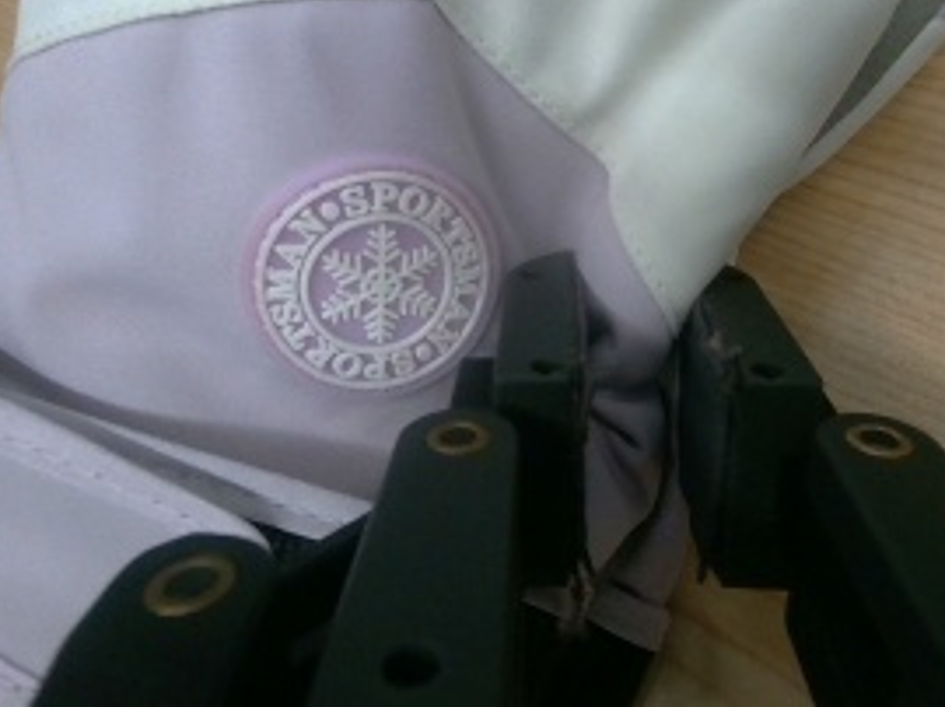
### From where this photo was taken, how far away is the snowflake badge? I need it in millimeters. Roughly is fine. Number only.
88

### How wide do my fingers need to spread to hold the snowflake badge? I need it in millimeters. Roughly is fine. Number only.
27

